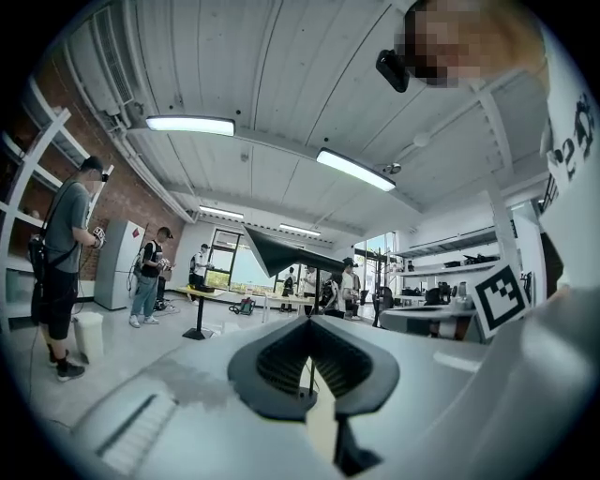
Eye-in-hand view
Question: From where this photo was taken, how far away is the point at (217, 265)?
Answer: 4.082m

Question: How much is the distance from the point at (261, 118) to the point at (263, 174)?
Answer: 0.991m

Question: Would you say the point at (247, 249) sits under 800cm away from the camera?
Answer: Yes

